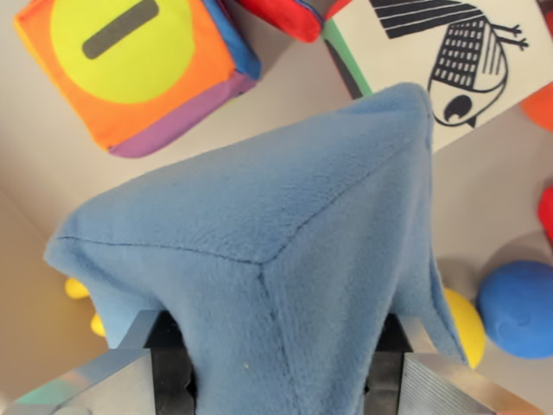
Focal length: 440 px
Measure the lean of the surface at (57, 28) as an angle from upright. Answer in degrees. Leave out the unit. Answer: 84
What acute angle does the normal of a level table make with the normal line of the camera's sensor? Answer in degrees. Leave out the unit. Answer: 17
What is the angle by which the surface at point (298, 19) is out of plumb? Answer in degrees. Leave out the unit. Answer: 14
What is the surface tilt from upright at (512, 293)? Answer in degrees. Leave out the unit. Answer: 28
